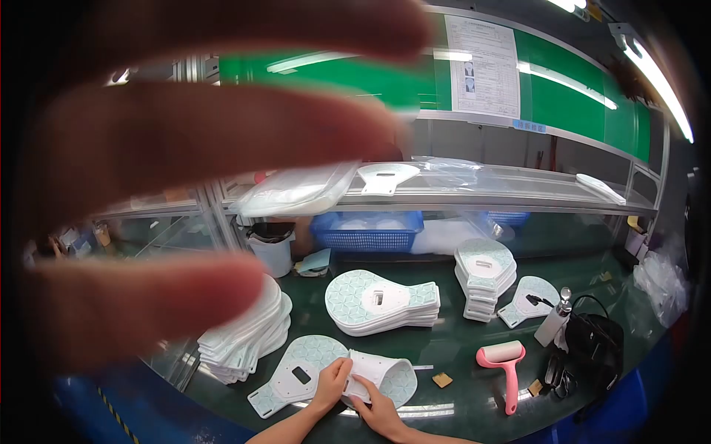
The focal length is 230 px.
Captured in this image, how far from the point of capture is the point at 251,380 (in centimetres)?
38.6

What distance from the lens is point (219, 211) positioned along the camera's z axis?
56.8cm

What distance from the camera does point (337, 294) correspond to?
0.527 meters

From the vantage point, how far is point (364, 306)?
49.7 cm

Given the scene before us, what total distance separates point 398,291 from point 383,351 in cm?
15.5

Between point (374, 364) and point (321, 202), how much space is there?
33.6 centimetres

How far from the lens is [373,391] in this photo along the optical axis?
12.60 inches

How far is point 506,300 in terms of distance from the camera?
527 millimetres

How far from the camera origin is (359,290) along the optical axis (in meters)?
0.540

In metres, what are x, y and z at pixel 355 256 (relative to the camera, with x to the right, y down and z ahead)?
(-0.006, 0.107, 0.784)

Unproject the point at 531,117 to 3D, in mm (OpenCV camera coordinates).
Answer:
(490, -304, 442)

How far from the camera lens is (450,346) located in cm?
48.1

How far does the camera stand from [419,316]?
0.476 metres

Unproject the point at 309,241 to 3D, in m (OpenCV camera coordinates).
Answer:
(-0.175, 0.059, 0.825)
